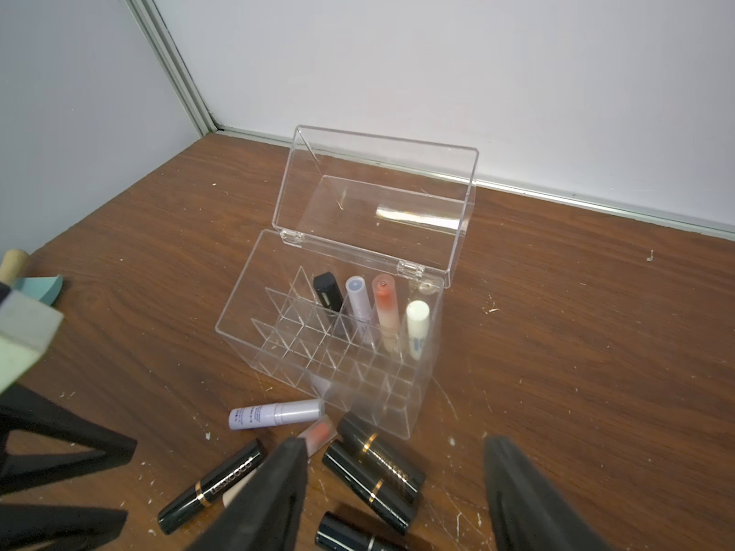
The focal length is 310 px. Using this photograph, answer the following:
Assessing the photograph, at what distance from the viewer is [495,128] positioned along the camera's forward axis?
0.425 metres

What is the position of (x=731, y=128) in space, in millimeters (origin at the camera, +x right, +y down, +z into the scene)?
(381, -144, 303)

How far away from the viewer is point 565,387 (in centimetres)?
27.6

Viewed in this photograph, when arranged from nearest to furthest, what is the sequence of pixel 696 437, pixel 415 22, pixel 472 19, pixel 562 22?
pixel 696 437, pixel 562 22, pixel 472 19, pixel 415 22

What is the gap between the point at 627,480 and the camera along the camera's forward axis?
228 mm

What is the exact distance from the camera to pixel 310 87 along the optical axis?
52.7 cm

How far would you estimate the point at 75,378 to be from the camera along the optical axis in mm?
354

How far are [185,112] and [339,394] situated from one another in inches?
27.73

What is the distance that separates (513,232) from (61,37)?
735 millimetres

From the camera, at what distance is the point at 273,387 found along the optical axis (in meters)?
0.315

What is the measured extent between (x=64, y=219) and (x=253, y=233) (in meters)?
0.362

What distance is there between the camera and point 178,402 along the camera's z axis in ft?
1.047

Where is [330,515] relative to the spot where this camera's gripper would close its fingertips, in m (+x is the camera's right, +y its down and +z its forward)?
(-0.032, 0.117, 0.137)

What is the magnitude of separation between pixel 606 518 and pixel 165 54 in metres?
0.890

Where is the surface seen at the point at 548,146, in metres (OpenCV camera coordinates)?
(0.245, -0.163, 0.405)

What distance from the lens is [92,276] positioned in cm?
46.2

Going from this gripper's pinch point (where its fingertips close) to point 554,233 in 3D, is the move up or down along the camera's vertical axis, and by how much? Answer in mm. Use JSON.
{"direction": "up", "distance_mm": 102}

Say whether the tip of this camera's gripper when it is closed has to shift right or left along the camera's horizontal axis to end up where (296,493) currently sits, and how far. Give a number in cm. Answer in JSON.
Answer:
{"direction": "left", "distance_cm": 2.5}

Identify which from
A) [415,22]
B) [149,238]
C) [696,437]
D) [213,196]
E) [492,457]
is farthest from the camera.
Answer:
[213,196]

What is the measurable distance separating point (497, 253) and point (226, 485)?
0.360m

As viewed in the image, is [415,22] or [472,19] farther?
[415,22]

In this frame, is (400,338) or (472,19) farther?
(472,19)

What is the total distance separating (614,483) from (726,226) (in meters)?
0.350

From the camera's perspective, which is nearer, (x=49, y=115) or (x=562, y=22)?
(x=562, y=22)

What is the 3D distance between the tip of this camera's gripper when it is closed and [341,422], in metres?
0.188

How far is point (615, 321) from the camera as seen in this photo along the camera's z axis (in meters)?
0.308

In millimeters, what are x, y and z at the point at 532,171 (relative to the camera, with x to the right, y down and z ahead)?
(241, -141, 438)
